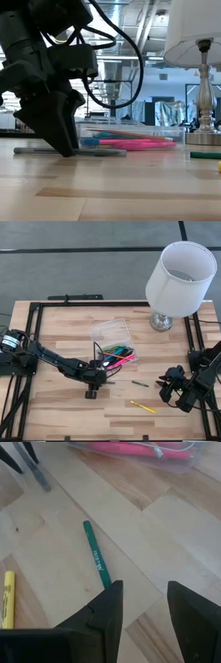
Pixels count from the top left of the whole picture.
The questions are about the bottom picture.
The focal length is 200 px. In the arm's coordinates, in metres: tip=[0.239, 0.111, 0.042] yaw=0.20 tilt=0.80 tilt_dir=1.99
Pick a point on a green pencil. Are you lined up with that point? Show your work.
Green pencil: pixel (97, 555)
Where the gripper would land, going straight down: (157, 607)
Offset right in the image ≈ -0.056 m
Offset up in the image ≈ 0.051 m
Image right, in the arm's axes = (cos(yaw), sin(yaw)) = (cos(0.20), sin(0.20)) = (0.980, 0.199)
Image up, in the arm's axes = (-sin(yaw), cos(yaw)) = (-0.199, 0.980)
Move = offset right × image right + offset up × image up = -0.056 × (0.980, 0.199) + 0.051 × (-0.199, 0.980) = (-0.065, 0.039) m
New position = tip + move = (0.239, 0.111) + (-0.065, 0.039) = (0.174, 0.150) m
Distance to move = √((-0.065)² + 0.039²) = 0.076 m
Lined up (within 0.02 m)? 0.076 ≥ 0.02, so no
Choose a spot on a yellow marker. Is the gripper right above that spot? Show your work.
Yellow marker: pixel (8, 598)
Where the gripper would land, going straight down: (157, 607)
Offset right in the image ≈ -0.145 m
Offset up in the image ≈ 0.012 m
Image right, in the arm's axes = (cos(yaw), sin(yaw)) = (cos(0.20), sin(0.20)) = (0.980, 0.199)
Image up, in the arm's axes = (-sin(yaw), cos(yaw)) = (-0.199, 0.980)
Move = offset right × image right + offset up × image up = -0.145 × (0.980, 0.199) + 0.012 × (-0.199, 0.980) = (-0.144, -0.017) m
New position = tip + move = (0.239, 0.111) + (-0.144, -0.017) = (0.095, 0.094) m
Distance to move = √((-0.144)² + (-0.017)²) = 0.145 m
Lined up (within 0.02 m)? 0.145 ≥ 0.02, so no
